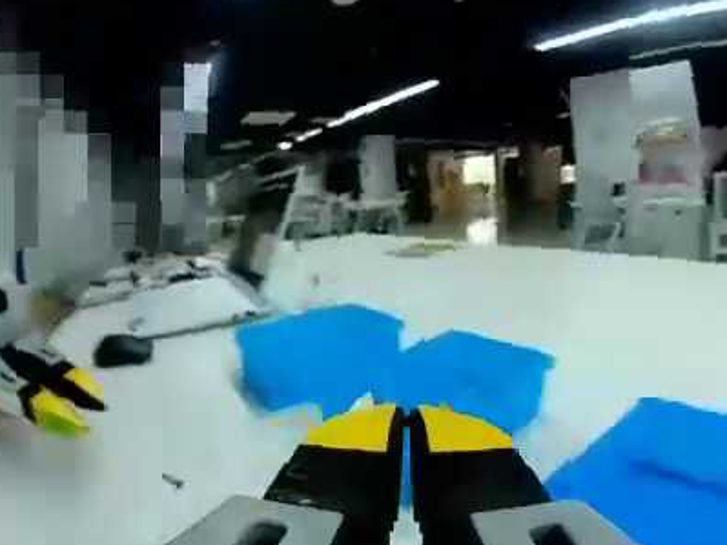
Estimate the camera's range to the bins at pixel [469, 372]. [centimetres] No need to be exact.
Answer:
The bins at pixel [469, 372] sits about 34 cm away.
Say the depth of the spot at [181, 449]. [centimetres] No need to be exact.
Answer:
28 cm.
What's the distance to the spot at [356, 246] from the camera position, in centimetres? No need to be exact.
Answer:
It's 136 cm away.
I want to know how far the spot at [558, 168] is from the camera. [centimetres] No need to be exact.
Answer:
It's roughly 391 cm from the lens.
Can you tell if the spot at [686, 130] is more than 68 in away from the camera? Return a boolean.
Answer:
true
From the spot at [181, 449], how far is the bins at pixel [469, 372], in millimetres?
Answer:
Around 270 mm, point to point.
